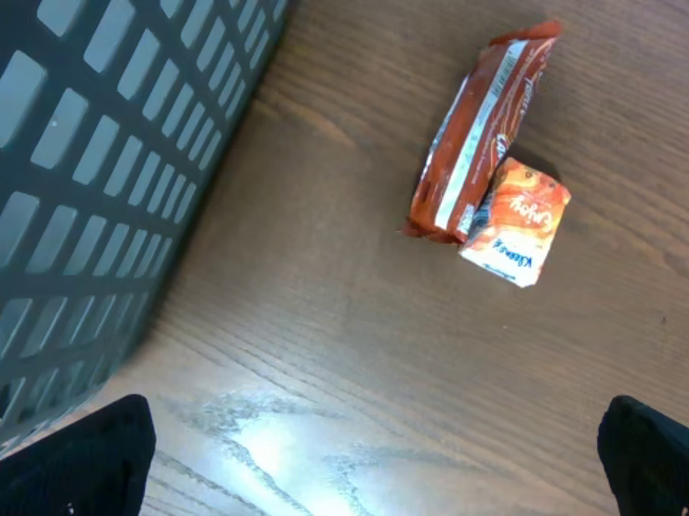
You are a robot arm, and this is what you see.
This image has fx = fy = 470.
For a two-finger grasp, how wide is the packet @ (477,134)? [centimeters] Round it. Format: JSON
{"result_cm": 5}
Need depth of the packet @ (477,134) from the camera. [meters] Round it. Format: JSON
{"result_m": 0.31}
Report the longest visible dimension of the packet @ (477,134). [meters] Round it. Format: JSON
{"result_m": 0.16}
